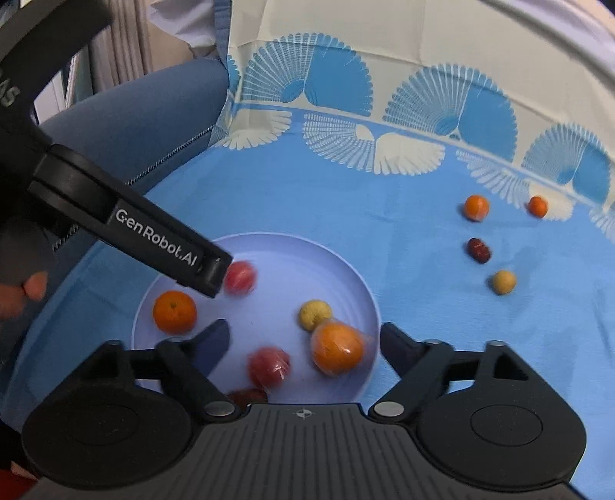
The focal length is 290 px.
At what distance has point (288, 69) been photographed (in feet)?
1.543

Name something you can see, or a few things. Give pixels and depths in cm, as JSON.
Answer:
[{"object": "dark red fruit", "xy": [246, 396], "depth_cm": 17.2}]

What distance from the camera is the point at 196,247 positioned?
9.9cm

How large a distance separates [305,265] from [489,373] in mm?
212

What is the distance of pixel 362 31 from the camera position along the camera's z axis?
0.403 meters

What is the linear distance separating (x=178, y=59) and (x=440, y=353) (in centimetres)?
103.4

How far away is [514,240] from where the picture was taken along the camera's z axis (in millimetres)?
310

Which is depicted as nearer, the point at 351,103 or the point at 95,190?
the point at 95,190

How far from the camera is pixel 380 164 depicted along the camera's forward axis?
43.4 cm

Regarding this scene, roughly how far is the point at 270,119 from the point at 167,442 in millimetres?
575

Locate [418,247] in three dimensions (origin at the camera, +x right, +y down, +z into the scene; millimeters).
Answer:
(127, -12, 308)

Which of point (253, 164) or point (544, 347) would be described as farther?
point (253, 164)

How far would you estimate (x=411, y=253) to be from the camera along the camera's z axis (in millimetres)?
301

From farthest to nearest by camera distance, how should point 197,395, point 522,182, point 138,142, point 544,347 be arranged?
point 522,182 > point 138,142 > point 544,347 > point 197,395

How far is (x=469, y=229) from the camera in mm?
326

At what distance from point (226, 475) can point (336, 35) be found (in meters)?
0.595

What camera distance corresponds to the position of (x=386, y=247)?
30.9 centimetres

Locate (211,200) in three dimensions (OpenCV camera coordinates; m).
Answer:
(-0.125, -0.077, 0.367)
